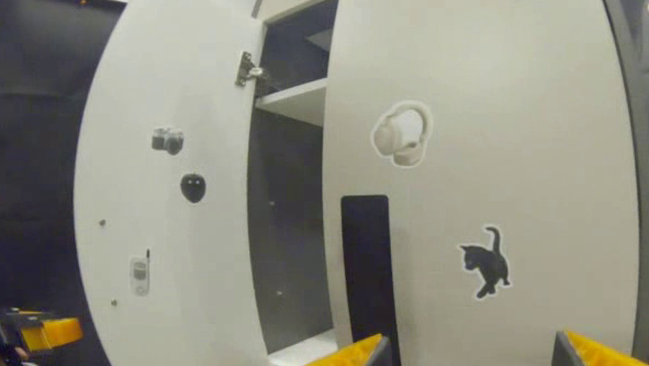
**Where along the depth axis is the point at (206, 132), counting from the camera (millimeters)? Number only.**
473

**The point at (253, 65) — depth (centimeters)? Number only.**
52.6

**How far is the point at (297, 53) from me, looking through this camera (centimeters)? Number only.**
60.4

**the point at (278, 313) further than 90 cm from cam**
No.

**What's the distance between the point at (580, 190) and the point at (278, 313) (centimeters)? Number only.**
48.4

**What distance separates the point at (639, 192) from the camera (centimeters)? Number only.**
19.9

